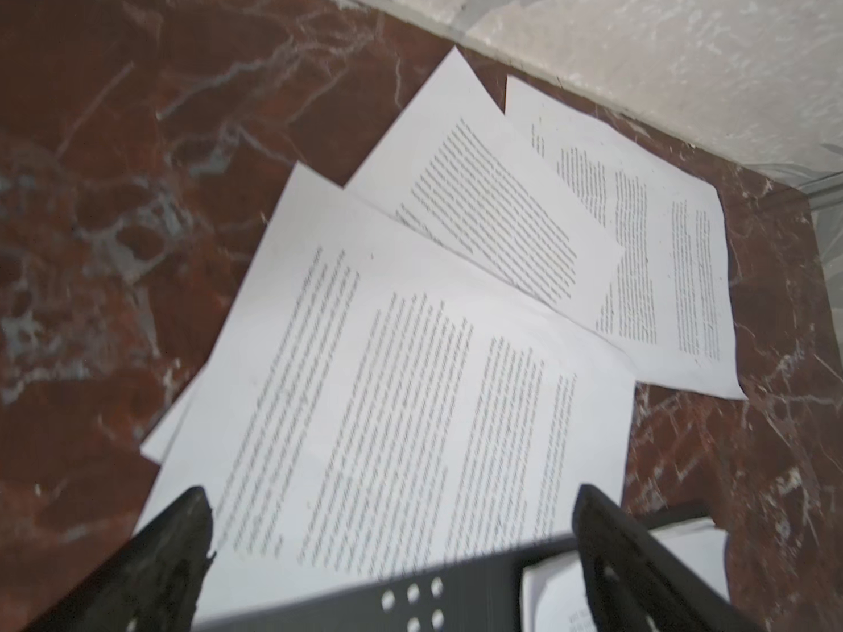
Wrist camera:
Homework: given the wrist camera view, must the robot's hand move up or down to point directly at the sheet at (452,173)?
up
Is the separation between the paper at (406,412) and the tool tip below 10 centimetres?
no
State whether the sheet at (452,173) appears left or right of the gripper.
right
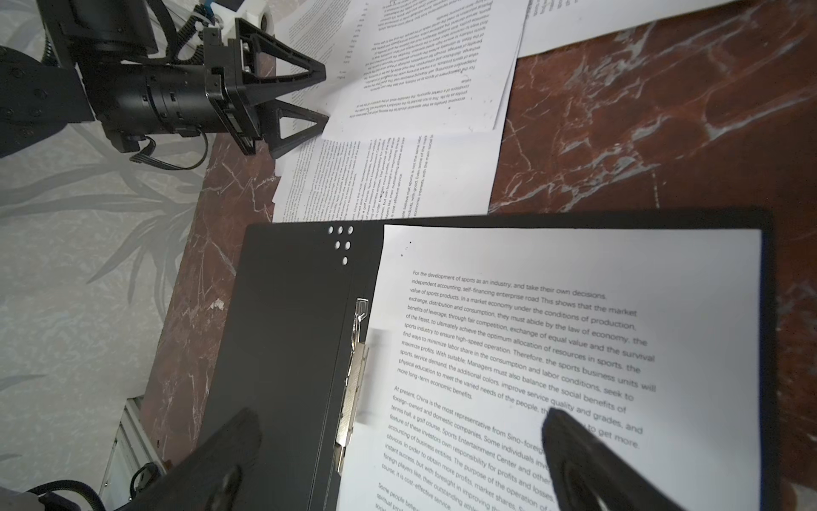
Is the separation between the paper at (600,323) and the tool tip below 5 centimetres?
no
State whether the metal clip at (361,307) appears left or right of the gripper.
left
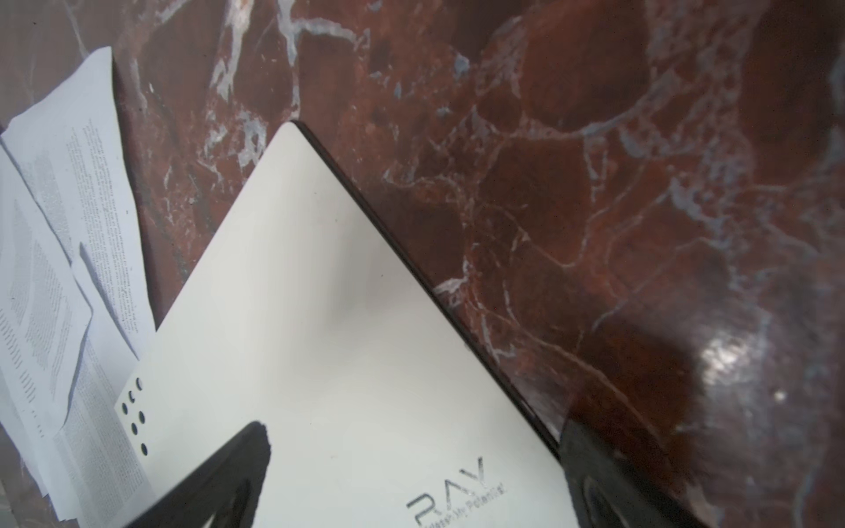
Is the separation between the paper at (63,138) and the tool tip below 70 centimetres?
yes
